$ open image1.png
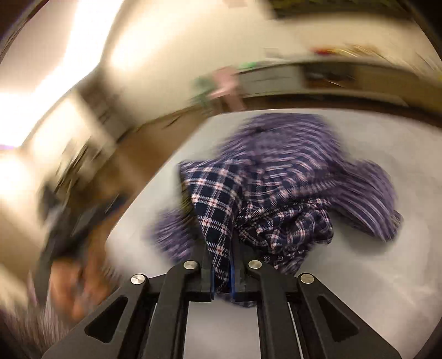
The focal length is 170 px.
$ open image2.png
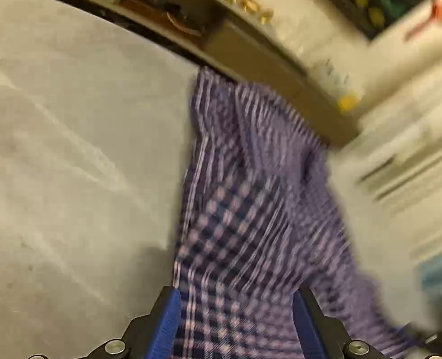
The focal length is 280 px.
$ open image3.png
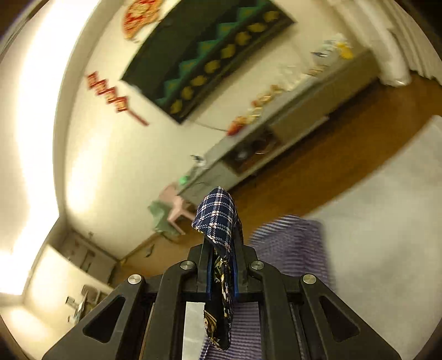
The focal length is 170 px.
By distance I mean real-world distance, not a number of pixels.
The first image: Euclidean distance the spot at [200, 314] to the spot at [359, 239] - 27.6 centimeters
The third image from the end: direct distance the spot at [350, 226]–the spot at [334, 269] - 7.3 centimeters
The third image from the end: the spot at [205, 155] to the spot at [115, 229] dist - 41.4 centimeters
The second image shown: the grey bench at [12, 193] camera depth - 17.1 centimeters
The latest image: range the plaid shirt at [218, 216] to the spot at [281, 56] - 155.8 centimeters
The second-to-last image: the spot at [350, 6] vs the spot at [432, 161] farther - the spot at [432, 161]
